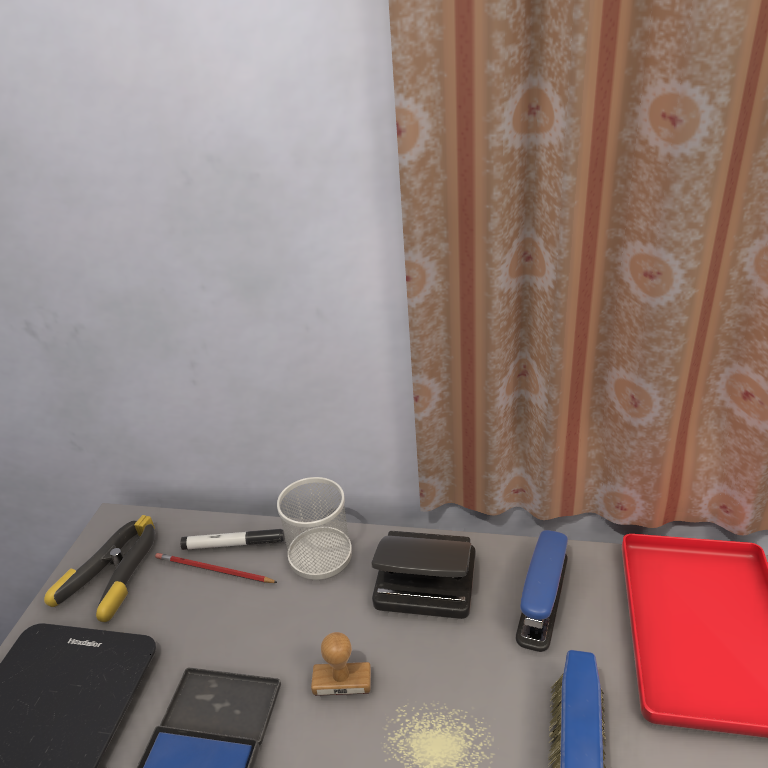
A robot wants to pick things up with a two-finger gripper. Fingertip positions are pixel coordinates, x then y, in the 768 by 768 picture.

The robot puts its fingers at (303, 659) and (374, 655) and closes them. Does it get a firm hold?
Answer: Yes

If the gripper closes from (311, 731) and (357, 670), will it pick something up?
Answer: No

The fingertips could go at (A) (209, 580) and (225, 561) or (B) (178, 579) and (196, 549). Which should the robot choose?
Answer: A

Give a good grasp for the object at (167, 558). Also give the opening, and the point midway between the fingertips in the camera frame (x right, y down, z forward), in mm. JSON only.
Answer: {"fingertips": [[205, 585], [223, 555]], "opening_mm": 50, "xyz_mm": [-216, 237, 914]}

